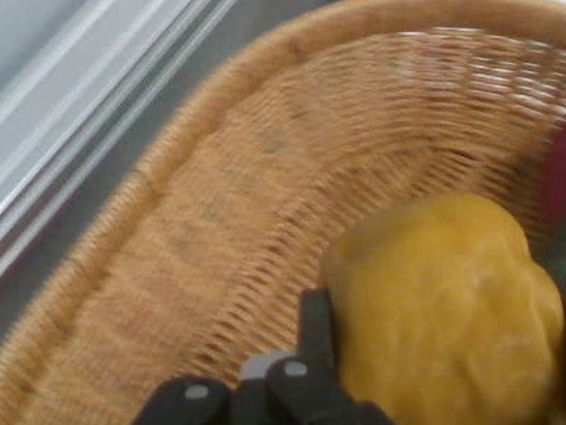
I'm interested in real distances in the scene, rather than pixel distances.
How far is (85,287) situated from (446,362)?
0.732 feet

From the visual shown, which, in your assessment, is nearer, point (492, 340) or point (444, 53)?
point (492, 340)

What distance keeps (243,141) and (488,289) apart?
252mm

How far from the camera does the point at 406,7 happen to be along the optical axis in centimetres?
40.8

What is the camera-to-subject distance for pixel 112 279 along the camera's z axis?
1.193 feet

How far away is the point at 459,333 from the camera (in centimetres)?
16.1

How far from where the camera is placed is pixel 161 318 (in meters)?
0.383

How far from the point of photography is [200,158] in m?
0.390

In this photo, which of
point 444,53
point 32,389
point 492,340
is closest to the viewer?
point 492,340

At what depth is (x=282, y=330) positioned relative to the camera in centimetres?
38.9

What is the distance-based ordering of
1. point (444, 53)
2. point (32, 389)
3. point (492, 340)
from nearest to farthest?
point (492, 340), point (32, 389), point (444, 53)

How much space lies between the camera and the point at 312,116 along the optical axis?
1.382ft

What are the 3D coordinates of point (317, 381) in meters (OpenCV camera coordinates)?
(0.005, 0.026, 0.133)

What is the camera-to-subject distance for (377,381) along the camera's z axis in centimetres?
15.9

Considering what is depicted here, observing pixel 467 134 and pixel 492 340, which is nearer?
pixel 492 340

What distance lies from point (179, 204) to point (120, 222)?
0.036m

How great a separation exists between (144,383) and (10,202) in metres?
0.142

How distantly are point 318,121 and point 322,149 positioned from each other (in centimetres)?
1.4

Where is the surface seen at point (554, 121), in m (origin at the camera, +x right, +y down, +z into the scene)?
(0.132, -0.044, 0.410)

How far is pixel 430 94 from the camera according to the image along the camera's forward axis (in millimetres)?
427

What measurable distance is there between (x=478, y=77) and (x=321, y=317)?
282 mm

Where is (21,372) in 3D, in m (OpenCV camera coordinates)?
(-0.102, 0.063, 0.333)
